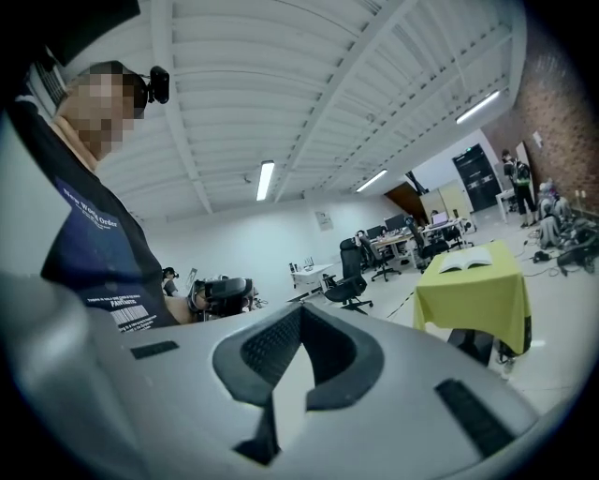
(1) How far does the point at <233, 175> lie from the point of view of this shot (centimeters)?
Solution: 253.9 cm or so.
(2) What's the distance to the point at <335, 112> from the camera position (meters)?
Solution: It's about 1.743 m away.
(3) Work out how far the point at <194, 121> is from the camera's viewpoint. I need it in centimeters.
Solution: The point at <194, 121> sits about 119.0 cm away.
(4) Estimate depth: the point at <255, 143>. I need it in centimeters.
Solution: About 197.2 cm from the camera.
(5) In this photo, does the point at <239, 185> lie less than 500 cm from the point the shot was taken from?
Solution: yes
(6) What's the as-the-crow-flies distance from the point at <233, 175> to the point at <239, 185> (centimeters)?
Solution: About 37.8 cm apart.
